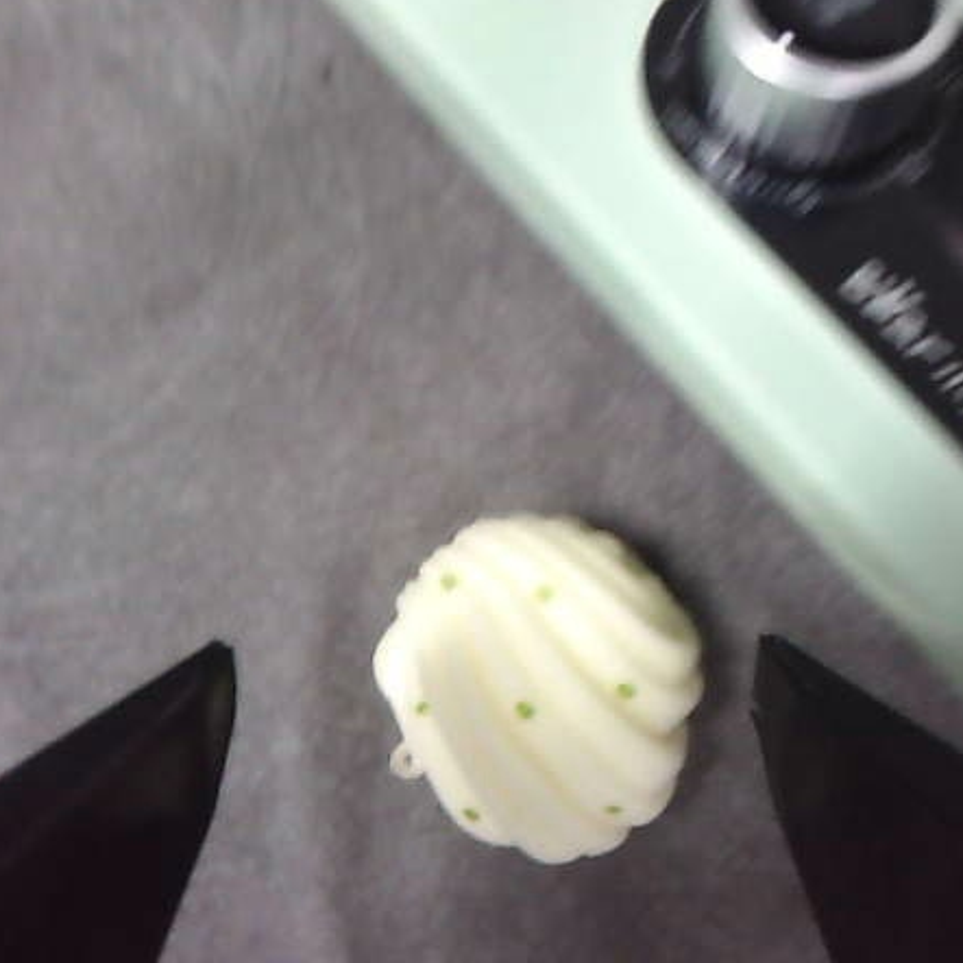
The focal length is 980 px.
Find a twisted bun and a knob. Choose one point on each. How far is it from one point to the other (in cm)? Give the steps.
Twisted bun: at (541, 685), depth: about 15.5 cm
Knob: at (831, 27), depth: about 13.2 cm
Gap across the image: about 10.1 cm
Depth gap = 15.5 - 13.2 = 2.3 cm
Straight-line distance = sqrt(gap across the image^2 + depth gap^2) = sqrt(10.1^2 + 2.3^2) = 10.4 cm
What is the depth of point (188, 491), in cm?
20.2
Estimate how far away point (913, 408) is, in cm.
13.7
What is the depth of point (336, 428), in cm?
20.2
